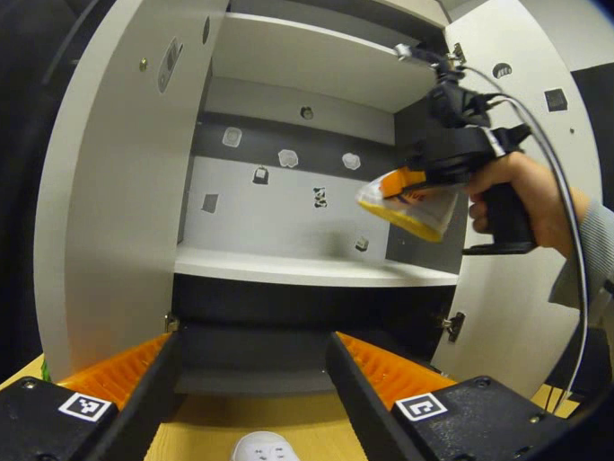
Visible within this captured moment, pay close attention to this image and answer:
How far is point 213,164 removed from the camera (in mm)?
560

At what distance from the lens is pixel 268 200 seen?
60.4 cm

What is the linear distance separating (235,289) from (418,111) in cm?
60.1

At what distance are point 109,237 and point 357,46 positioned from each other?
515mm

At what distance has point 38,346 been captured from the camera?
477 mm

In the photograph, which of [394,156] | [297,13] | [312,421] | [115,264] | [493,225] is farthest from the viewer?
[394,156]

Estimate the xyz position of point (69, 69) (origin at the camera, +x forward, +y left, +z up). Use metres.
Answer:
(0.450, 0.613, 0.493)

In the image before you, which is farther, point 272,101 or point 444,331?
point 272,101

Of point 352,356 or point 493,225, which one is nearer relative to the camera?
point 352,356

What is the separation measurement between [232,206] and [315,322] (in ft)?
1.122

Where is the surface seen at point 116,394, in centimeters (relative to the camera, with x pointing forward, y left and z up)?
(7.2, 6.5, -7.2)

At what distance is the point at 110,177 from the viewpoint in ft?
0.317

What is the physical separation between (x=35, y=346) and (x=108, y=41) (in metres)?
0.913

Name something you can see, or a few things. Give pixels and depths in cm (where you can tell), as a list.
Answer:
- cabinet [110,182]: 9.8 cm
- wooden table [192,460]

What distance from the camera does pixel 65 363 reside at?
0.221 ft

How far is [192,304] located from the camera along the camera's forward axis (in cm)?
52.7

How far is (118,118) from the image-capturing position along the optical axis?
0.090m

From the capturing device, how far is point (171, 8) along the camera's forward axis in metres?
0.100
